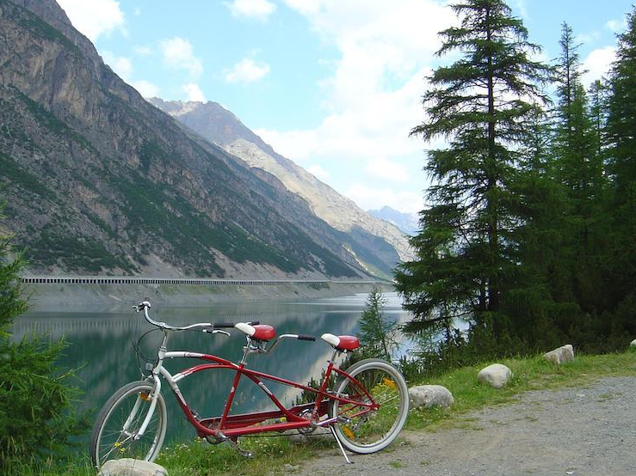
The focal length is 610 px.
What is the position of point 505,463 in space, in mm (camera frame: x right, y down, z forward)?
(1765, 2135, 5941)

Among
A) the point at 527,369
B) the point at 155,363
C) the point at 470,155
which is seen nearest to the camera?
the point at 155,363

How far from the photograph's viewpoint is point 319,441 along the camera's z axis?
6.58 m

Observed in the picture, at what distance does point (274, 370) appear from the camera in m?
37.4

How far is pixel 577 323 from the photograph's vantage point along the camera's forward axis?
17.8 m

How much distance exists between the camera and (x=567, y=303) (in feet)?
59.2

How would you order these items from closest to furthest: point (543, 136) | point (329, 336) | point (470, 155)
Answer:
point (329, 336), point (470, 155), point (543, 136)

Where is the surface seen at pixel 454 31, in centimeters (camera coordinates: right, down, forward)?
(430, -654, 1935)

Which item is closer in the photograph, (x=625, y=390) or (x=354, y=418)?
(x=354, y=418)

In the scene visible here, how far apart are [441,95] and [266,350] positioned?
15.5 m

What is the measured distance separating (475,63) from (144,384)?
16790 mm

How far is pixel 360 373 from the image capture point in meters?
6.52

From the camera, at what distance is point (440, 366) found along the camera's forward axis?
14593 mm

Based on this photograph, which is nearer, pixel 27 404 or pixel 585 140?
pixel 27 404

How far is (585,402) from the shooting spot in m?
8.72

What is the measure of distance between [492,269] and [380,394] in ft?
38.0

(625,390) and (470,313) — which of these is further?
(470,313)

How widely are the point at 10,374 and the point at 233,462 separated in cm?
458

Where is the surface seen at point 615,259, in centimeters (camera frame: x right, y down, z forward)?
(909, 64, 1931)

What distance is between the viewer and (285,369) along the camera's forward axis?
1531 inches

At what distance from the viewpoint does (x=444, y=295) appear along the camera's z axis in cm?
1832

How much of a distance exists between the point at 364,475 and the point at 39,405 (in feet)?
18.1

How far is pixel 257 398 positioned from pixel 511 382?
4.42 m
